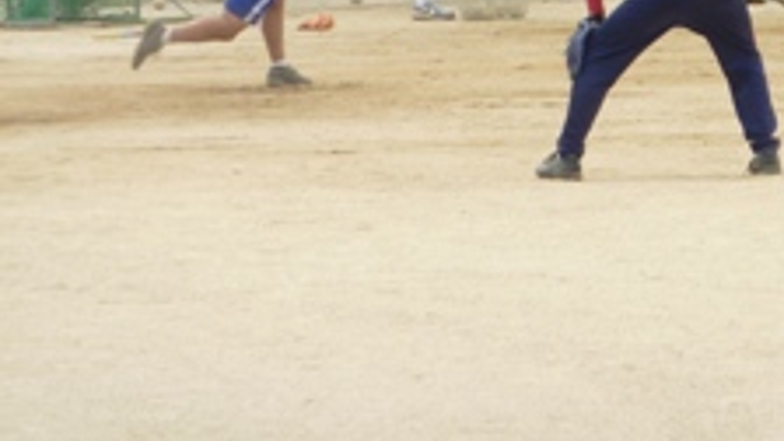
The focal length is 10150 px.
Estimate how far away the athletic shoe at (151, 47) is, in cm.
5130.0
